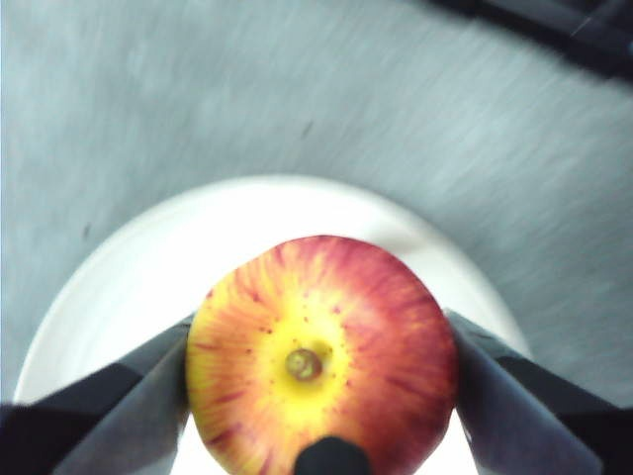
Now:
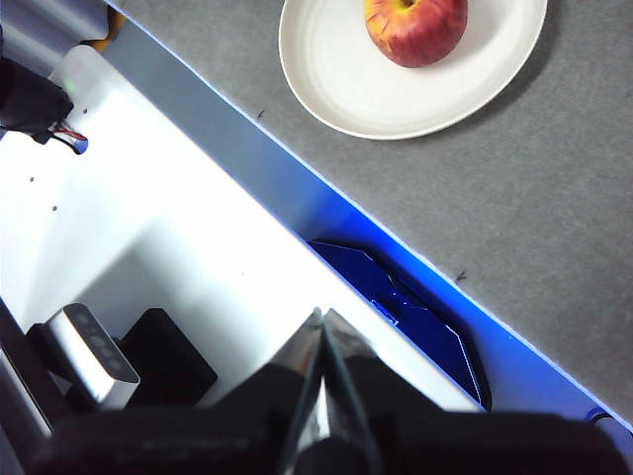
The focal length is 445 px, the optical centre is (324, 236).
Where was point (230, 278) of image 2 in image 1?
out of view
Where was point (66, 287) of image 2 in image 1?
out of view
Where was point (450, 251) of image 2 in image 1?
out of view
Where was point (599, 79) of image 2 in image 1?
out of view
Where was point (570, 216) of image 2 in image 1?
out of view
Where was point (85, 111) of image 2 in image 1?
out of view
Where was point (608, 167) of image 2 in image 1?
out of view
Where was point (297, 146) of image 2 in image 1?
out of view
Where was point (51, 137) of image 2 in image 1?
out of view
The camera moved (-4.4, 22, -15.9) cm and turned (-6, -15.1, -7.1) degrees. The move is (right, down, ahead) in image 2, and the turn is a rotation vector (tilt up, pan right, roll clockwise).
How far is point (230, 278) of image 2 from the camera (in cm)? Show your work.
Same point in image 1: out of view, so can't triangulate
Depth by eye ~ 37.3 cm
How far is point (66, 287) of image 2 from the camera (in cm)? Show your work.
Same point in image 1: out of view, so can't triangulate
Depth by eye ~ 43.6 cm
